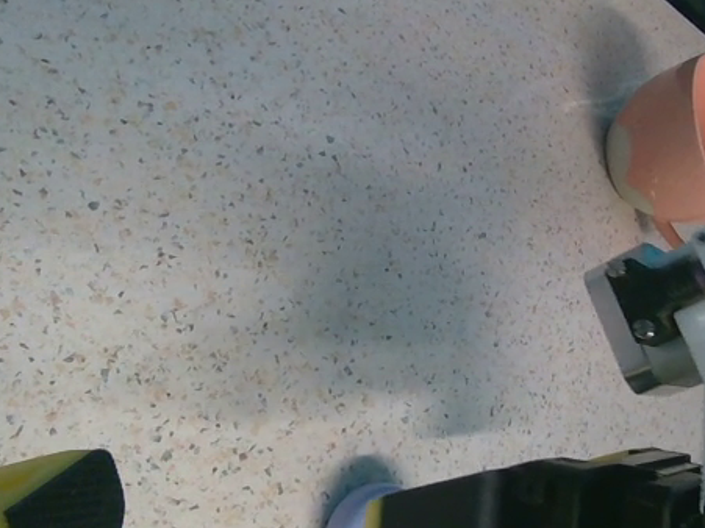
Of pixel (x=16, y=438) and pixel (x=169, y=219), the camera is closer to pixel (x=16, y=438).
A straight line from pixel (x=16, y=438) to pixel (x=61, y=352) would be 28 mm long.
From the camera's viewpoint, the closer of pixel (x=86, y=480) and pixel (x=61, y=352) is pixel (x=86, y=480).
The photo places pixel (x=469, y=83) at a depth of 355 mm.
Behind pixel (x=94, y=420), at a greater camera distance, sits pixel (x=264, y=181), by 54 mm.
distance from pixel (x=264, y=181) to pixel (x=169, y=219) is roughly 45 mm
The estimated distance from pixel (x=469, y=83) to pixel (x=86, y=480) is 316 mm.
